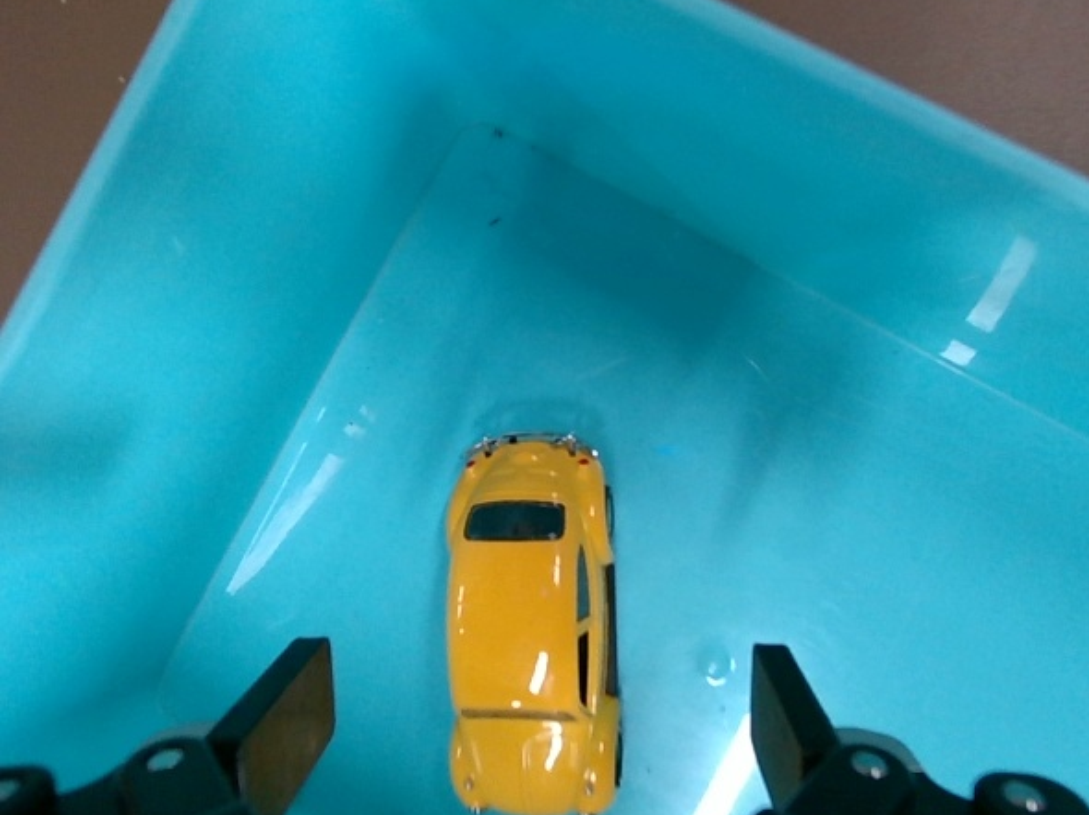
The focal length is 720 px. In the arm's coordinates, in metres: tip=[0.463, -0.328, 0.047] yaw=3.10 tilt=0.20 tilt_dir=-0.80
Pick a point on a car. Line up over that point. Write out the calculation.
Car: at (534, 638)
Spot straight below the gripper: (564, 631)
Offset right in the image ≈ -0.008 m
Offset up in the image ≈ -0.001 m
Image right, in the arm's axes = (cos(yaw), sin(yaw)) = (cos(3.10), sin(3.10)) = (-0.999, 0.042)
Image up, in the arm's axes = (-sin(yaw), cos(yaw)) = (-0.042, -0.999)
Move = offset right × image right + offset up × image up = -0.008 × (-0.999, 0.042) + (-0.001) × (-0.042, -0.999) = (0.008, 0.001) m
New position = tip + move = (0.463, -0.328) + (0.008, 0.001) = (0.471, -0.327) m
Distance to move = √(0.008² + 0.001²) = 0.008 m
Lined up before moving (within 0.02 m)? 0.008 < 0.02, so yes
